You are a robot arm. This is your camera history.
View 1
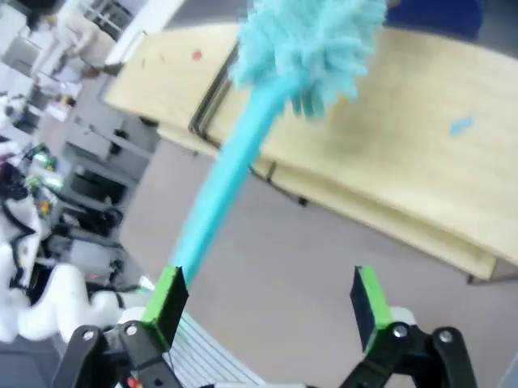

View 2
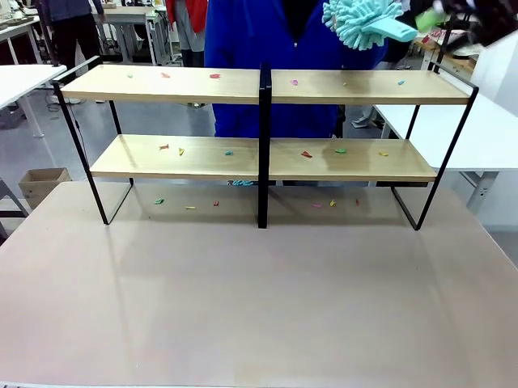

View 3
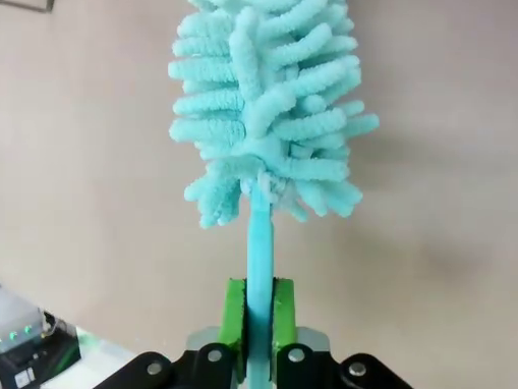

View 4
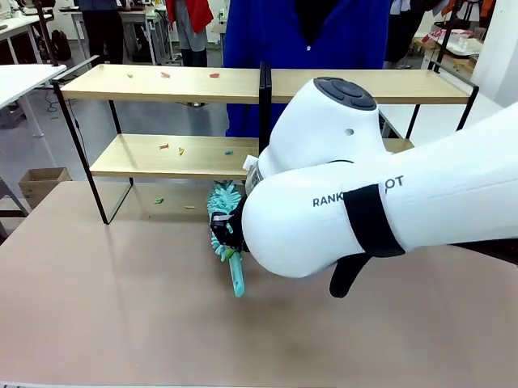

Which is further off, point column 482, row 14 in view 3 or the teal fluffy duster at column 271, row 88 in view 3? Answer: Point column 482, row 14 in view 3
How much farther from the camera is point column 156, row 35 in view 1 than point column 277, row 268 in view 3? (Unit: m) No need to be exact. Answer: 0.29 metres
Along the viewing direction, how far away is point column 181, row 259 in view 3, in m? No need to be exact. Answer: Around 0.33 metres
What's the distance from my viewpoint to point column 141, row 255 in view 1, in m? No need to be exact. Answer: Around 0.90 metres
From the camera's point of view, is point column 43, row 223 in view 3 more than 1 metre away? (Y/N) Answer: N
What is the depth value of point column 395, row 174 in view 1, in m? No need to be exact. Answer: Around 0.24 metres
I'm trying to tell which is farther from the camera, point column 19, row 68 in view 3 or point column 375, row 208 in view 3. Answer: Point column 19, row 68 in view 3
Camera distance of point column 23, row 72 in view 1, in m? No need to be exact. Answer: Around 3.73 metres
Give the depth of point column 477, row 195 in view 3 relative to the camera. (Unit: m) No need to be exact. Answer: Around 0.22 metres
